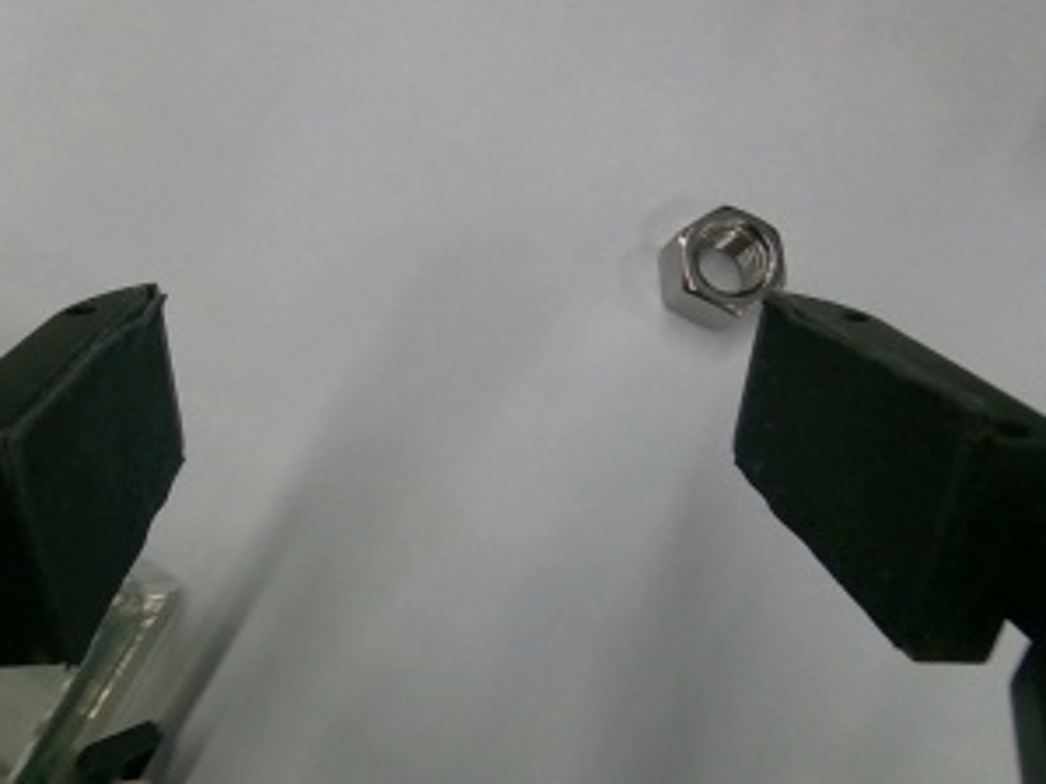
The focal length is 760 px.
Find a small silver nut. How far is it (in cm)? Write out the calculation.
Pixel: (732, 236)
Edges: (665, 304), (775, 230)
Size in the image = sqrt((775 - 665)^2 + (304 - 230)^2) = 133 px
Actual size: about 2.5 cm
Depth = focal length * actual size / size in the image = 760 * 2.5 / 133 = 14.3 cm
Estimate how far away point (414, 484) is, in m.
0.152
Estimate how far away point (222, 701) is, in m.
0.145
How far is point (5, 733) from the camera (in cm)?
13.5
